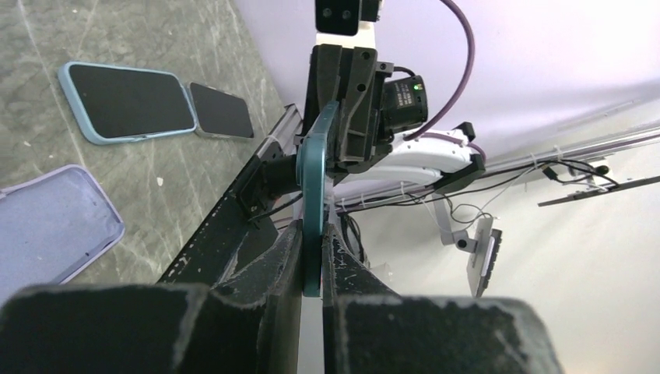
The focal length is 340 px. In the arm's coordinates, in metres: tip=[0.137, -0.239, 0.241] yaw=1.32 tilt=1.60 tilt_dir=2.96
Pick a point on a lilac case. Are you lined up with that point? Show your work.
Lilac case: at (61, 220)
Spot straight below the gripper: (3, 312)
Offset right in the picture ≈ -0.006 m, after correcting for the viewing angle (in raw pixels, the point is right of the landing spot)
Offset up in the picture ≈ 0.072 m
Picture right, in the arm's axes = (cos(yaw), sin(yaw)) = (cos(1.32), sin(1.32)) = (0.248, 0.969)
Picture up, in the arm's axes = (-sin(yaw), cos(yaw)) = (-0.969, 0.248)
Move = offset right * picture right + offset up * picture up = -0.006 * (0.248, 0.969) + 0.072 * (-0.969, 0.248) = (-0.071, 0.012) m
Goal = tip + move = (0.137, -0.239) + (-0.071, 0.012) = (0.066, -0.227) m
Distance to move = sqrt((-0.071)^2 + 0.012^2) = 0.072 m
Lined up (within 0.02 m)? 0.072 >= 0.02, so no
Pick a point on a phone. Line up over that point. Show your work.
Phone: at (131, 107)
Spot straight below the gripper: (3, 312)
Offset right in the picture ≈ -0.018 m, after correcting for the viewing angle (in raw pixels, the point is right of the landing spot)
Offset up in the picture ≈ 0.207 m
Picture right, in the arm's axes = (cos(yaw), sin(yaw)) = (cos(1.32), sin(1.32)) = (0.248, 0.969)
Picture up, in the arm's axes = (-sin(yaw), cos(yaw)) = (-0.969, 0.248)
Move = offset right * picture right + offset up * picture up = -0.018 * (0.248, 0.969) + 0.207 * (-0.969, 0.248) = (-0.205, 0.034) m
Goal = tip + move = (0.137, -0.239) + (-0.205, 0.034) = (-0.068, -0.205) m
Distance to move = sqrt((-0.205)^2 + 0.034^2) = 0.208 m
Already lined up (within 0.02 m)? 0.208 >= 0.02, so no
